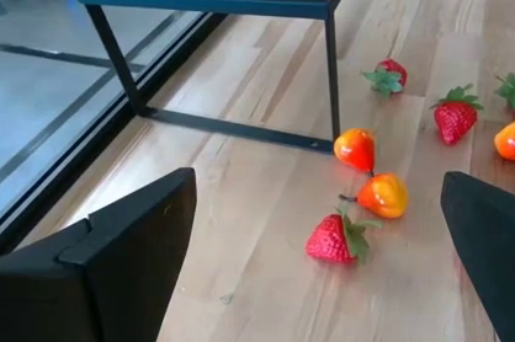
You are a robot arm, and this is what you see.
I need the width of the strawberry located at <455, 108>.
About 4.0 cm across.
